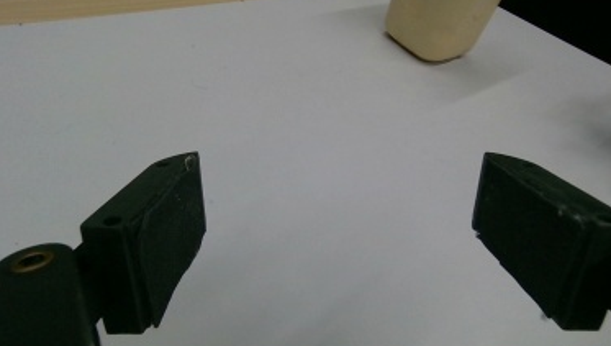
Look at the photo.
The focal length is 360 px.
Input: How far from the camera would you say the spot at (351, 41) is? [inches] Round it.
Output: 15 inches
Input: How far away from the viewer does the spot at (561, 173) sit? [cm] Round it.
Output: 28 centimeters
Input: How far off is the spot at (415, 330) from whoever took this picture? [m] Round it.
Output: 0.17 meters
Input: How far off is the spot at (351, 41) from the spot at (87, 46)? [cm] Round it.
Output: 24 centimeters
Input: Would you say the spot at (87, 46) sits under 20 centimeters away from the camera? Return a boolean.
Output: False
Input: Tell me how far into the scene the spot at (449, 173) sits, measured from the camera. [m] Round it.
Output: 0.26 meters
